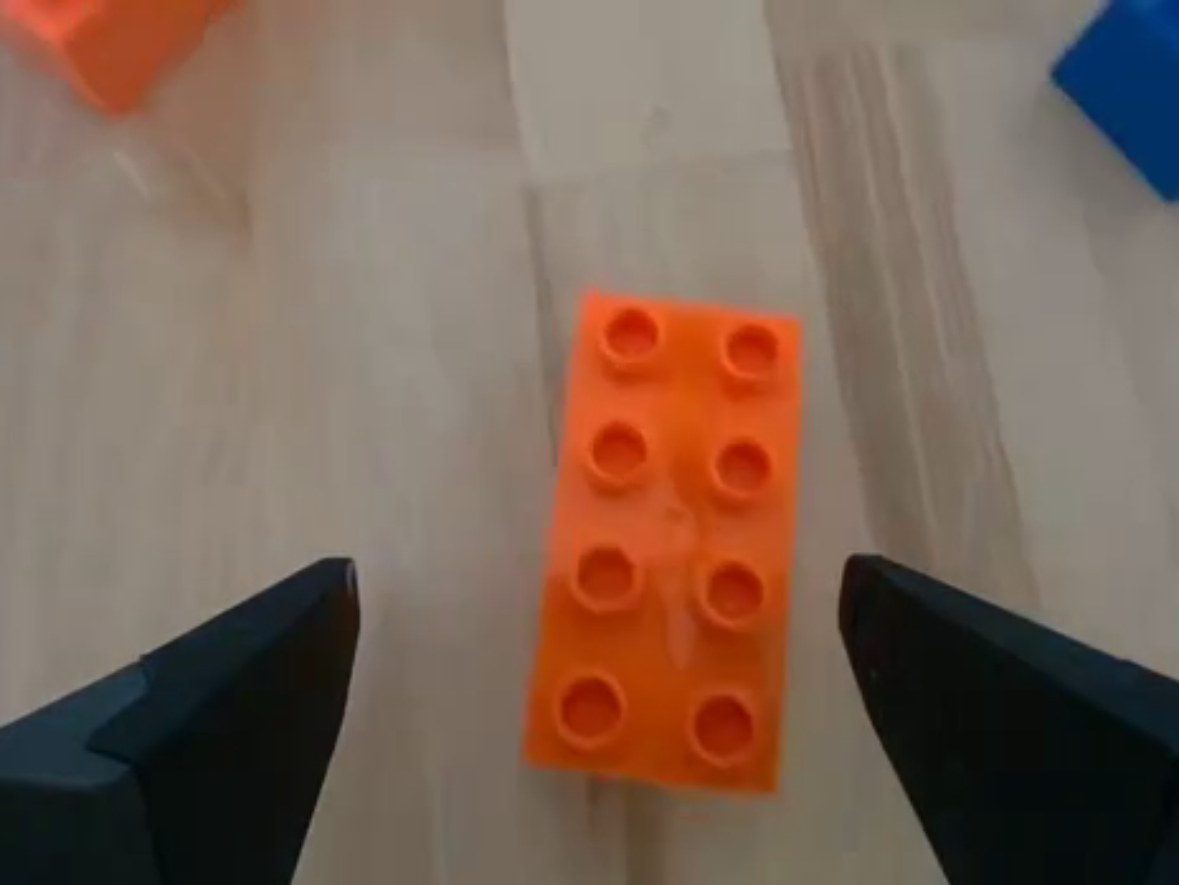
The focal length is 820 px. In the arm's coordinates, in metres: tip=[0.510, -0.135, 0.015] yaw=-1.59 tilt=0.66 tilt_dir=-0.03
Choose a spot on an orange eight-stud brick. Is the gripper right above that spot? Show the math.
Orange eight-stud brick: pixel (670, 571)
Going straight down, the gripper lands at: (599, 607)
Offset right in the image ≈ 0.008 m
Offset up in the image ≈ 0.003 m
Image right, in the arm's axes = (cos(yaw), sin(yaw)) = (cos(-1.59), sin(-1.59)) = (-0.019, -1.000)
Image up, in the arm's axes = (-sin(yaw), cos(yaw)) = (1.000, -0.019)
Move = offset right * image right + offset up * image up = 0.008 * (-0.019, -1.000) + 0.003 * (1.000, -0.019) = (0.003, -0.008) m
Target = tip + move = (0.510, -0.135) + (0.003, -0.008) = (0.513, -0.143) m
Distance to move = sqrt(0.003^2 + (-0.008)^2) = 0.009 m
Lined up (within 0.02 m)? 0.009 < 0.02, so yes
